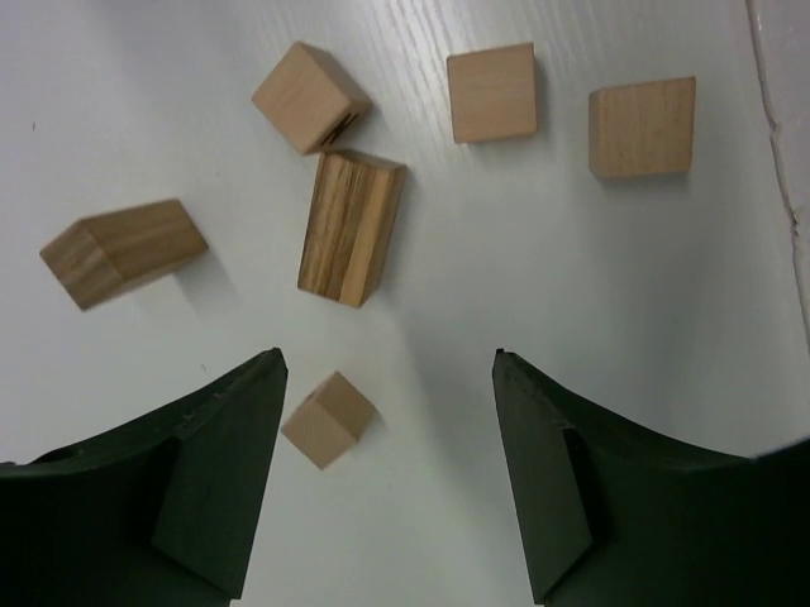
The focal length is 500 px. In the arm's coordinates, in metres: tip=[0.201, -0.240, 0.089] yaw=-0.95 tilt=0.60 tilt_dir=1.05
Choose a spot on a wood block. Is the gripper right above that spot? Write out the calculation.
Wood block: pixel (108, 253)
Spot straight below the gripper: (445, 285)
Offset right in the picture: about -0.124 m
Offset up in the picture: about 0.021 m
Picture right, in the arm's axes = (cos(yaw), sin(yaw)) = (cos(-0.95), sin(-0.95)) = (0.582, -0.813)
Picture up, in the arm's axes = (-sin(yaw), cos(yaw)) = (0.813, 0.582)
Move = offset right * picture right + offset up * picture up = -0.124 * (0.582, -0.813) + 0.021 * (0.813, 0.582) = (-0.055, 0.113) m
New position = tip + move = (0.201, -0.240) + (-0.055, 0.113) = (0.146, -0.127) m
Distance to move = sqrt((-0.055)^2 + 0.113^2) = 0.126 m
Lined up (within 0.02 m)? 0.126 >= 0.02, so no
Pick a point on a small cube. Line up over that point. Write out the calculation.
Small cube: pixel (330, 423)
Spot straight below the gripper: (445, 285)
Offset right in the picture: about -0.048 m
Offset up in the picture: about -0.064 m
Picture right, in the arm's axes = (cos(yaw), sin(yaw)) = (cos(-0.95), sin(-0.95)) = (0.582, -0.813)
Picture up, in the arm's axes = (-sin(yaw), cos(yaw)) = (0.813, 0.582)
Move = offset right * picture right + offset up * picture up = -0.048 * (0.582, -0.813) + (-0.064) * (0.813, 0.582) = (-0.080, 0.002) m
New position = tip + move = (0.201, -0.240) + (-0.080, 0.002) = (0.121, -0.238) m
Distance to move = sqrt((-0.080)^2 + 0.002^2) = 0.080 m
Lined up to begin with (within 0.02 m)? 0.080 >= 0.02, so no
